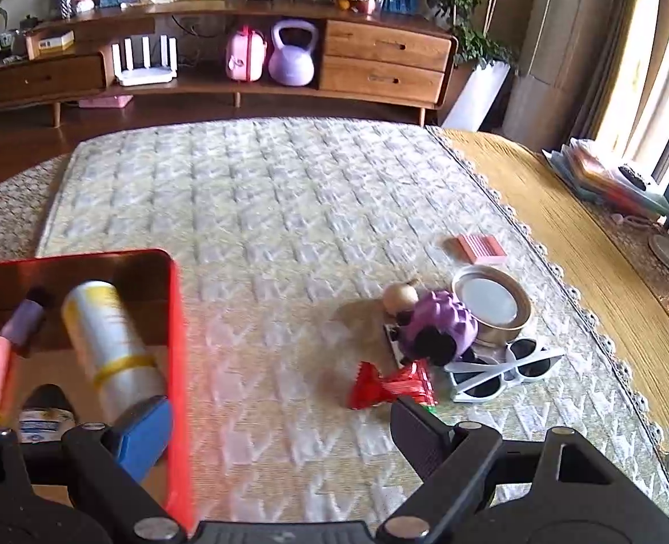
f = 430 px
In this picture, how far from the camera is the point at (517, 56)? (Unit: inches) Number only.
64.6
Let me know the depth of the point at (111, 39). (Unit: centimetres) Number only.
136.2
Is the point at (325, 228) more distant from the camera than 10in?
yes
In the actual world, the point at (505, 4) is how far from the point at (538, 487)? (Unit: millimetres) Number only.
2011
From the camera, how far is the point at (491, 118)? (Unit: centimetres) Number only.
187.3
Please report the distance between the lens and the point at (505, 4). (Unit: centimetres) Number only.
149.6
